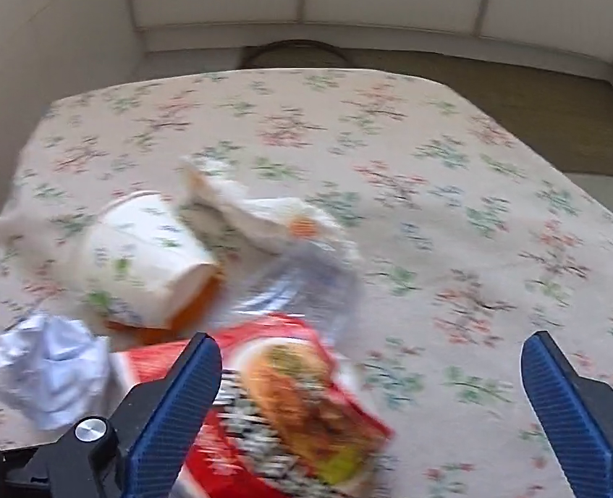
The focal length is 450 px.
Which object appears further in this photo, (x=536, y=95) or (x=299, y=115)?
(x=536, y=95)

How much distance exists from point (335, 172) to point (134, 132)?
19.7 centimetres

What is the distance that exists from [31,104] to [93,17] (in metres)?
0.259

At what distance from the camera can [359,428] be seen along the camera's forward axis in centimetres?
18.6

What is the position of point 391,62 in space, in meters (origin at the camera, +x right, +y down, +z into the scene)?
(0.185, -0.423, 0.940)

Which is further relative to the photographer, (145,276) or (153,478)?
(145,276)

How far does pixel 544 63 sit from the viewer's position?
0.935m

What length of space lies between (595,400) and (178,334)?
9.55 inches

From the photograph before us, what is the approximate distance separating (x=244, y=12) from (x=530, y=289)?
2.834ft

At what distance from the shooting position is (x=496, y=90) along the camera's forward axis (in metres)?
0.888

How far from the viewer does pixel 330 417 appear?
18.0 centimetres

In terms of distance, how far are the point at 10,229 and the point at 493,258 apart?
15.23 inches

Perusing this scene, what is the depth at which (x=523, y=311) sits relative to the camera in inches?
11.00

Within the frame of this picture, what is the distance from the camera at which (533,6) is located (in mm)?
801

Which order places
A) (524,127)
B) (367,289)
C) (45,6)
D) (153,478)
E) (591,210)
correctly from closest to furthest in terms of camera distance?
1. (153,478)
2. (367,289)
3. (591,210)
4. (45,6)
5. (524,127)

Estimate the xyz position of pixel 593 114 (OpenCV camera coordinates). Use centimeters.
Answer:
(66.4, -31.3, 85.4)

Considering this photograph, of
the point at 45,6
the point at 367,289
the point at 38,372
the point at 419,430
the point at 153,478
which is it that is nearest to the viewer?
the point at 153,478

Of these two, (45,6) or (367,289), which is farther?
(45,6)

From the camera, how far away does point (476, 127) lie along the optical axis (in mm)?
402

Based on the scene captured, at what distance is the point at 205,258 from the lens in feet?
0.863

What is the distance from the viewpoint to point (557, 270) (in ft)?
0.977

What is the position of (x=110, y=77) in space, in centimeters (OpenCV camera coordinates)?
(-43.1, -35.2, 84.2)

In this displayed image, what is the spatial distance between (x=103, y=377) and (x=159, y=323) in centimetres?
4.9
